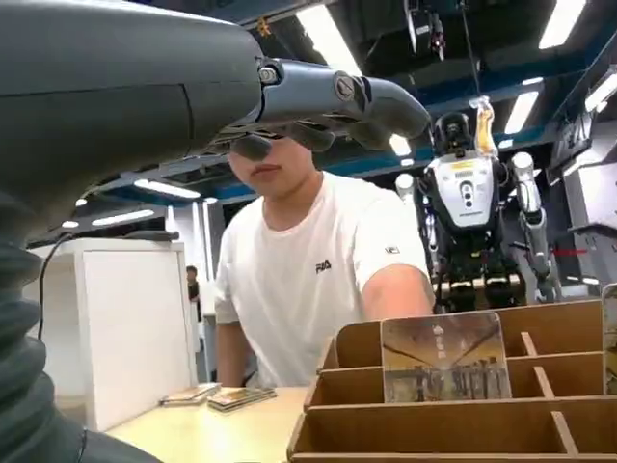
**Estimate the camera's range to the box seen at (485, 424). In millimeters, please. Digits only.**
156

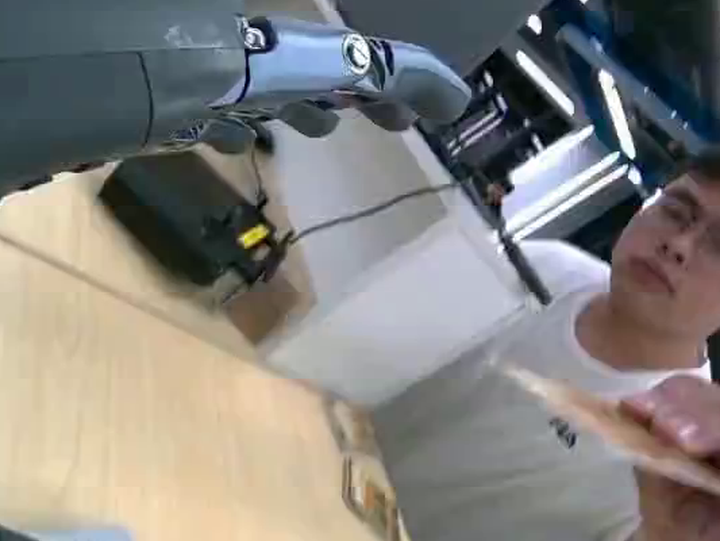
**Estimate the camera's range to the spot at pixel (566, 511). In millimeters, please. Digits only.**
678

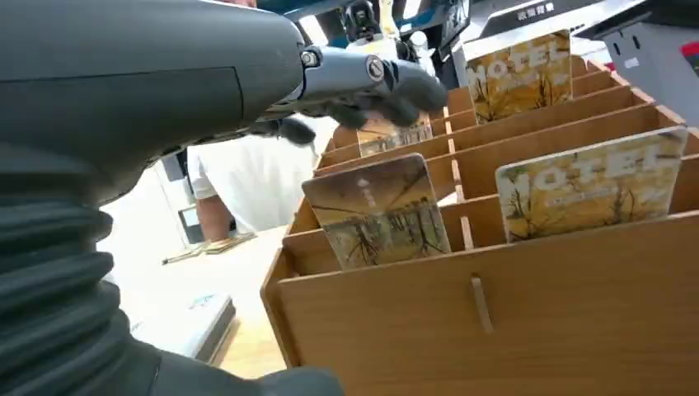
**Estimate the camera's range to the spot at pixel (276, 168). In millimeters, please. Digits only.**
824

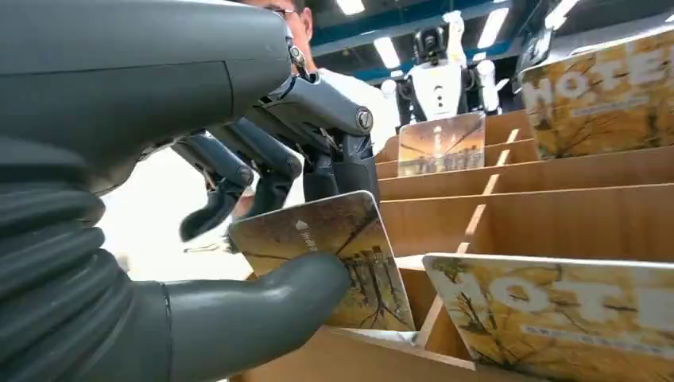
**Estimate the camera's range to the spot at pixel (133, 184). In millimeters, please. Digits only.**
599

